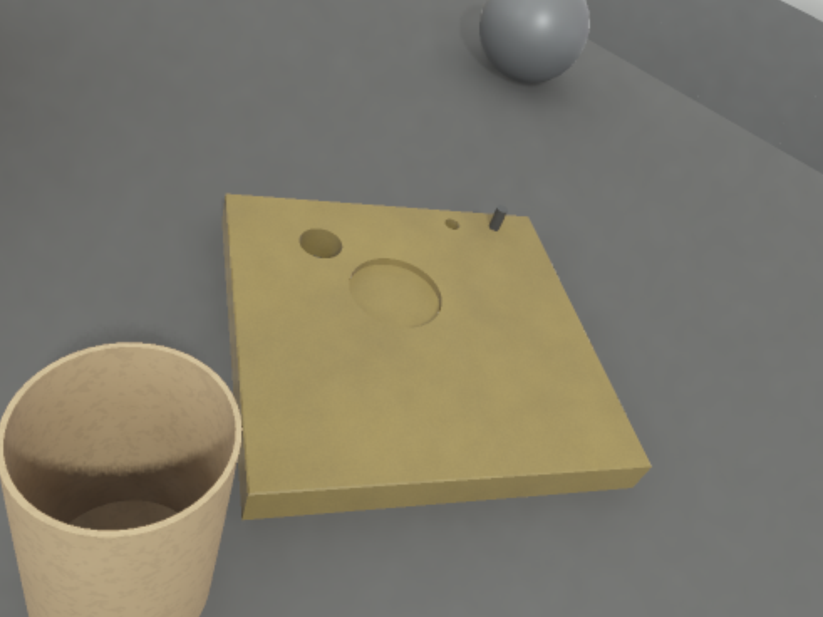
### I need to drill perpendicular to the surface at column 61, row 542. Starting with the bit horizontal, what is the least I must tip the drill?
~0°

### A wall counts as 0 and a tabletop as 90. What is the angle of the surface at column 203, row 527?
~0°

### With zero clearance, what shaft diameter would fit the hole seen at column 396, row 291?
~0.037m

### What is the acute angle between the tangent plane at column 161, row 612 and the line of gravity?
~0°

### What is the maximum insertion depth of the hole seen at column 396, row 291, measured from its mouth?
~0.003m

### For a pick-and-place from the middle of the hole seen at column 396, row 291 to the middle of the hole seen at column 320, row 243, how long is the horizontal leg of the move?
~0.036m

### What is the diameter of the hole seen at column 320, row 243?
~0.017m

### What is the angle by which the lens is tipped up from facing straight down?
~46°

